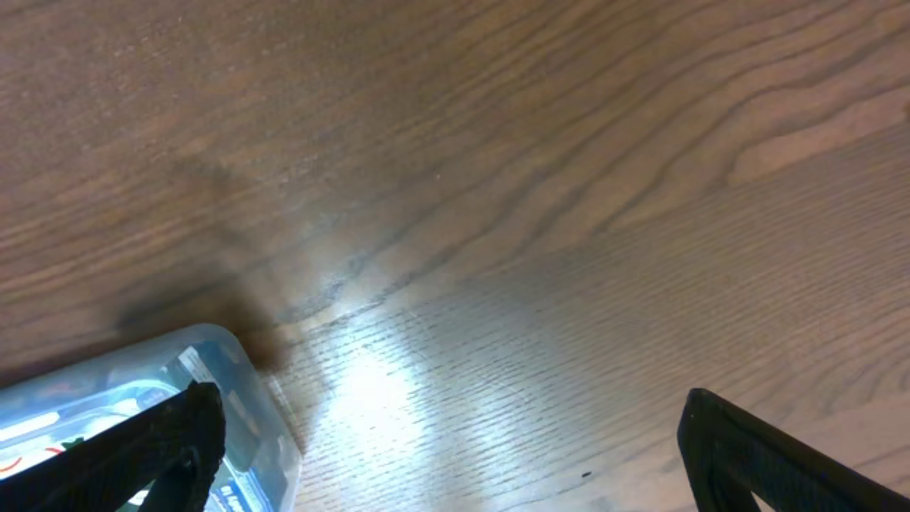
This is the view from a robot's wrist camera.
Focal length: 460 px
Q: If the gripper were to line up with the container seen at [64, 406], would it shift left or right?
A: Should be left.
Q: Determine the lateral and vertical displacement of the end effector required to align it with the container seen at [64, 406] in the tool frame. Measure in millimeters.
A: Move 176 mm to the left and 78 mm down.
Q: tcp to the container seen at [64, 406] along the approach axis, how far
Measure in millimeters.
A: 88 mm or so.
